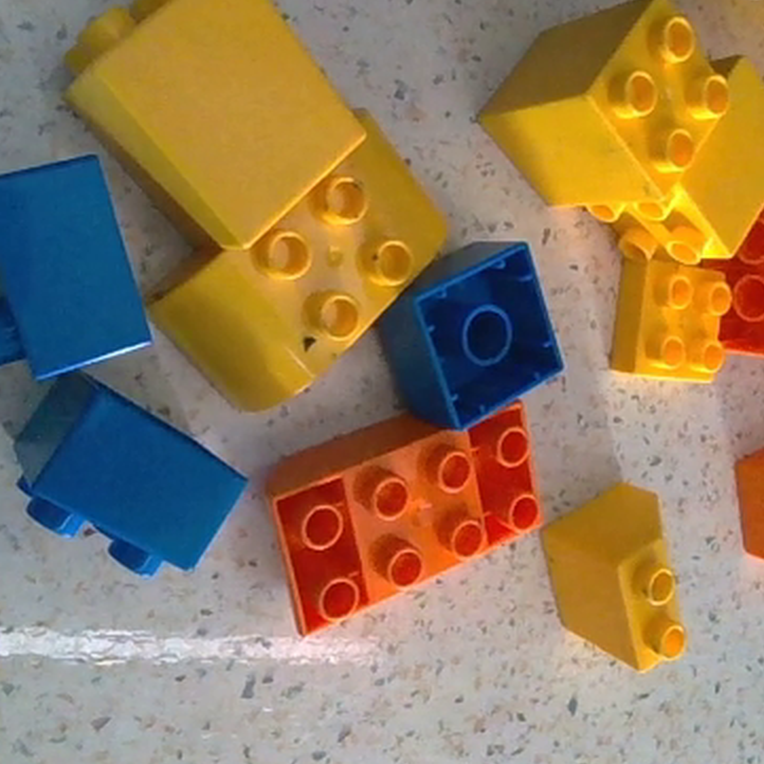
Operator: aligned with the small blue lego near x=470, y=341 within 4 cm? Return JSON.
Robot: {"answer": true}
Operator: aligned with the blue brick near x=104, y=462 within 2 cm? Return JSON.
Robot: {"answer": false}
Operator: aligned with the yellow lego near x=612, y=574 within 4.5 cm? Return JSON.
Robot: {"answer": false}
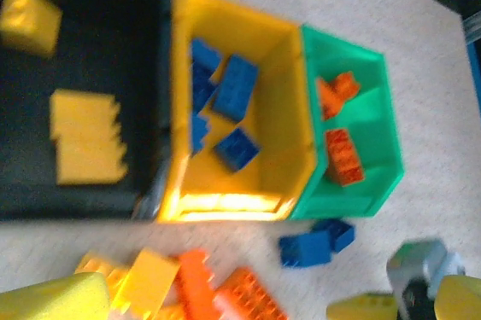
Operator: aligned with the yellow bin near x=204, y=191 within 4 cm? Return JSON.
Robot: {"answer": false}
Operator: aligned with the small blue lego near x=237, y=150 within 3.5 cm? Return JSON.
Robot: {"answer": false}
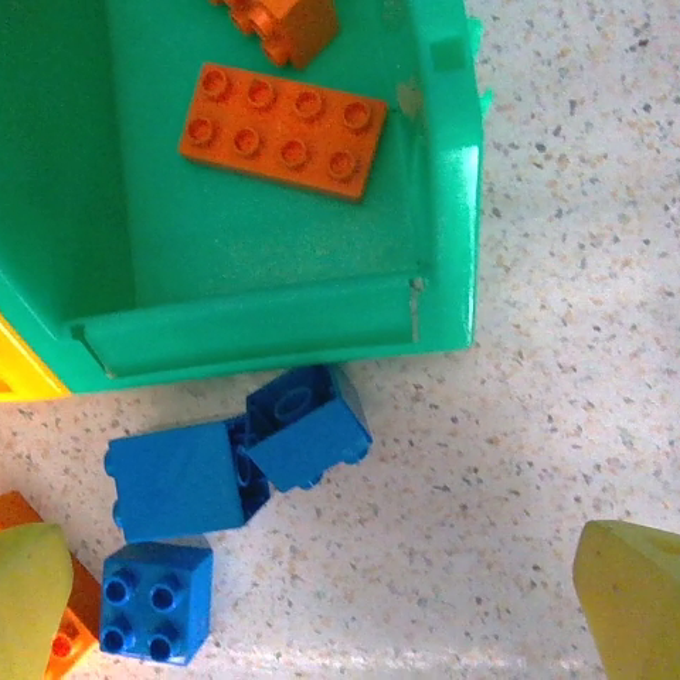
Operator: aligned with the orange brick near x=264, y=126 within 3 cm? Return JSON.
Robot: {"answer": false}
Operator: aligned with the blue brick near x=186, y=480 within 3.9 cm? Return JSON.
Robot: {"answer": false}
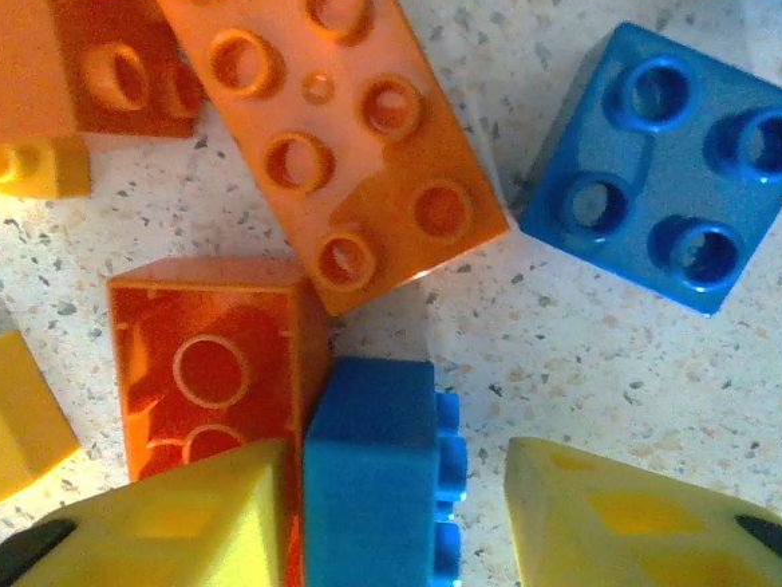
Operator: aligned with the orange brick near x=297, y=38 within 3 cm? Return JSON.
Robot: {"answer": false}
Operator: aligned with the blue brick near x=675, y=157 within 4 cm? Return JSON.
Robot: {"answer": false}
